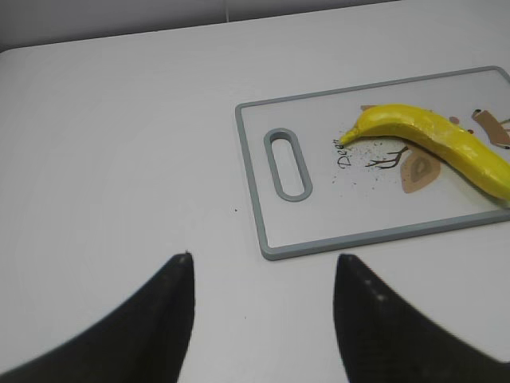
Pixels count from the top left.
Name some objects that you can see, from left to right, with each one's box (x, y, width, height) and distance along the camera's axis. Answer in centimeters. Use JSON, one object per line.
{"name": "white cutting board", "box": [237, 67, 273, 192], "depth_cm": 40.7}
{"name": "yellow banana", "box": [340, 105, 170, 95], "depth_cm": 38.9}

